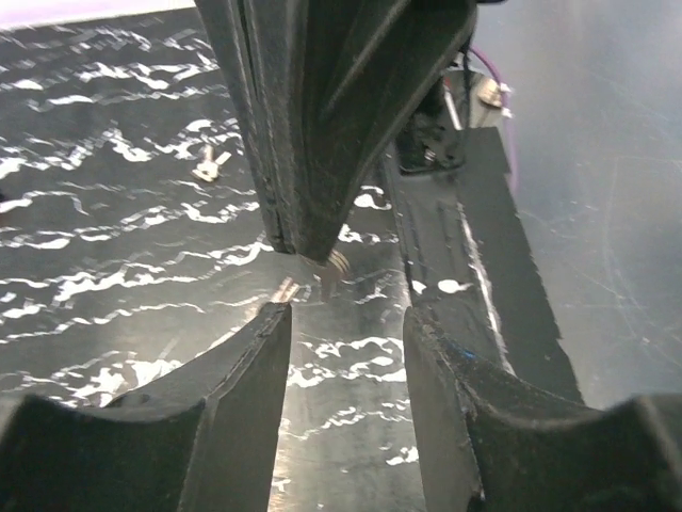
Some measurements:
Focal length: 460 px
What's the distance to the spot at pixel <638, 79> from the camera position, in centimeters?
About 52.9 centimeters

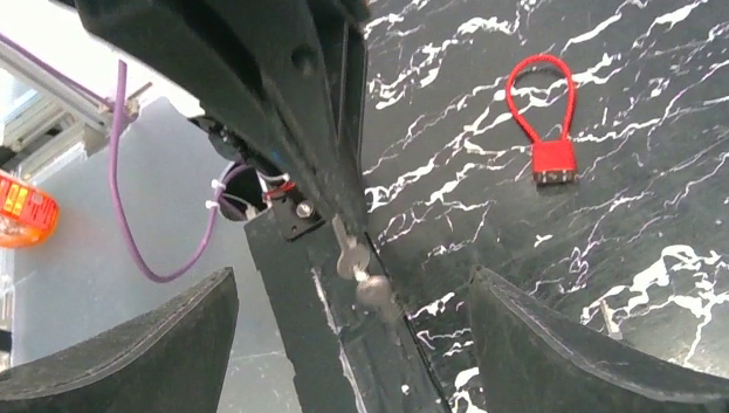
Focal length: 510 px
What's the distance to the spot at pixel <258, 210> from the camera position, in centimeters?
About 57.6 centimeters

